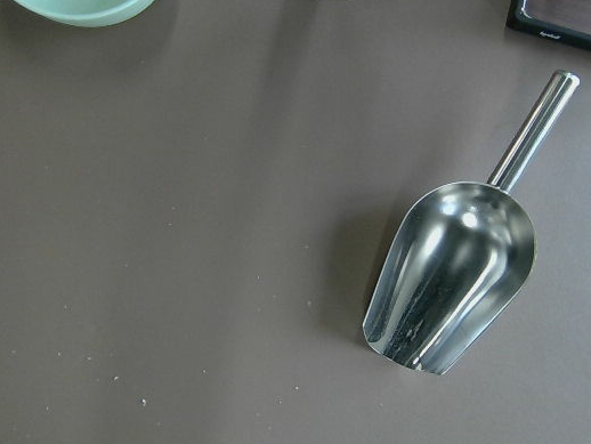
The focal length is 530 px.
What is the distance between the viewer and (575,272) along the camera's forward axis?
0.406 metres

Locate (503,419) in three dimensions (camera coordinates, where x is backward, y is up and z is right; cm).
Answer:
(-40.0, -15.0, 15.8)

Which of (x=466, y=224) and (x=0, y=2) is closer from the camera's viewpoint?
(x=466, y=224)

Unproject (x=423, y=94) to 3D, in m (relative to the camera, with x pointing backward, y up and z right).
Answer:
(-0.409, 0.100, 0.101)

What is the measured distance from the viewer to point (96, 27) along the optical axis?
406mm

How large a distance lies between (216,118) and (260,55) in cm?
6.0

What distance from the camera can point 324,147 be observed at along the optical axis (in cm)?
40.6

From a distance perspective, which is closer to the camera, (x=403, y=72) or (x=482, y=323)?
(x=482, y=323)

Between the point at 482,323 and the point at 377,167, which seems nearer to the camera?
the point at 482,323

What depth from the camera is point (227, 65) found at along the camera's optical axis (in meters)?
0.407

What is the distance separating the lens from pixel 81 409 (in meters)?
0.394

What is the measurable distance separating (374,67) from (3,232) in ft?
1.007

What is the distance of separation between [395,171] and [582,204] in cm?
15.0

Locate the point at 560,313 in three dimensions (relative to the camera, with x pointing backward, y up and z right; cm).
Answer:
(-40.4, -7.1, 20.5)

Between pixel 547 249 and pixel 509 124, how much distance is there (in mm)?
102

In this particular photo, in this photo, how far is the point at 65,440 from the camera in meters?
0.393

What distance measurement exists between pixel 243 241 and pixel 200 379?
107 millimetres

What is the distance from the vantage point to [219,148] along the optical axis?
0.404 meters

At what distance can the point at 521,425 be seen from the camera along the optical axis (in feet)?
1.313

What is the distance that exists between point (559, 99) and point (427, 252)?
0.454 ft

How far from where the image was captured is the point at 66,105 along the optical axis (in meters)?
0.403
